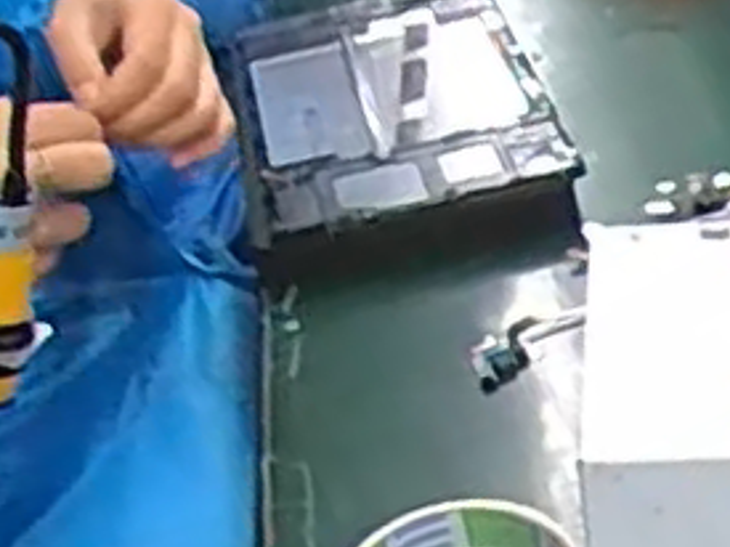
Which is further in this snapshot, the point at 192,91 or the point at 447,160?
the point at 447,160

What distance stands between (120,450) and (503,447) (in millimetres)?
290

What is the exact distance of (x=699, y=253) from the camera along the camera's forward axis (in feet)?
1.715

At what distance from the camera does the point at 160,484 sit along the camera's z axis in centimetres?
82.3

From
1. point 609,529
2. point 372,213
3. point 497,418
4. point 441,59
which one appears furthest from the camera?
point 441,59

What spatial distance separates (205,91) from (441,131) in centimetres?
14.2

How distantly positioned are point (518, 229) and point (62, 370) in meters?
0.237

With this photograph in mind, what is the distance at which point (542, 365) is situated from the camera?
656 mm

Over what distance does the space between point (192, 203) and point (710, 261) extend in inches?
26.21

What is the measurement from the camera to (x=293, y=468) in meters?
0.617

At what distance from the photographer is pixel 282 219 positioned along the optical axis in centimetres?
74.5

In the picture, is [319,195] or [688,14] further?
[688,14]

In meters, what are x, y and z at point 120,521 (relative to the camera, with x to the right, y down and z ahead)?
(-0.122, 0.125, 0.797)

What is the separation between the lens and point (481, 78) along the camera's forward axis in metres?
0.815

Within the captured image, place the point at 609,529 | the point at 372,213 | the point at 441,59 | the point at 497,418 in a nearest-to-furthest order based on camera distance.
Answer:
the point at 609,529
the point at 497,418
the point at 372,213
the point at 441,59

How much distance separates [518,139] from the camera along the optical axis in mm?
763

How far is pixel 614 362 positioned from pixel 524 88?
34.6 cm

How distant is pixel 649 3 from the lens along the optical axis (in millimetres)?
930

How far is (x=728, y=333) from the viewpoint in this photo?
47.8 cm

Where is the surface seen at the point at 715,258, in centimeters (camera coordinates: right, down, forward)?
(11.8, -0.5, 51.9)

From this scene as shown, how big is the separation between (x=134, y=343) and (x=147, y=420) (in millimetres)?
44

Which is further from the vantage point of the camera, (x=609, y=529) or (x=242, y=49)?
(x=242, y=49)

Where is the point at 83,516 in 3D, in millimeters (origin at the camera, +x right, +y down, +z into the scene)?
(-139, 121, 791)
